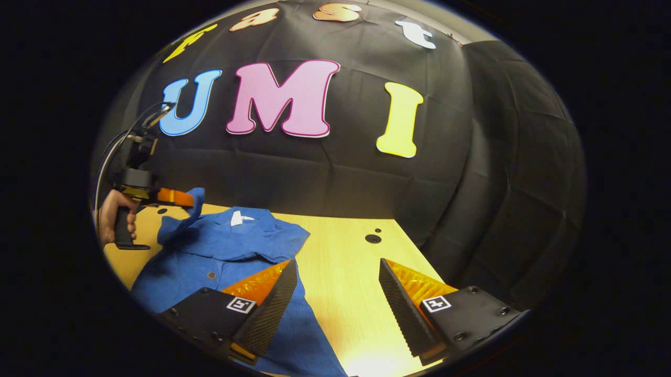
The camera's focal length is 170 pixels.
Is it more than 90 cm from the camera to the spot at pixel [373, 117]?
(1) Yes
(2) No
(2) No
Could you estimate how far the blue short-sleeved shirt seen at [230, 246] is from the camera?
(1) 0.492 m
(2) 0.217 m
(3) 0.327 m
(3) 0.327 m
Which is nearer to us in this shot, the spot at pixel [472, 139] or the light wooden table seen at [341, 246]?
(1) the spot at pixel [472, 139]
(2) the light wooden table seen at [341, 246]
(2) the light wooden table seen at [341, 246]
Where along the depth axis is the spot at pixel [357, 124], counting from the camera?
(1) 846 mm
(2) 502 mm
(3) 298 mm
(2) 502 mm
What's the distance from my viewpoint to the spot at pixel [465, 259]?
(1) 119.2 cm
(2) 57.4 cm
(2) 57.4 cm
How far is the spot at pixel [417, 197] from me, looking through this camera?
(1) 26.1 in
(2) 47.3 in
(1) 26.1 in
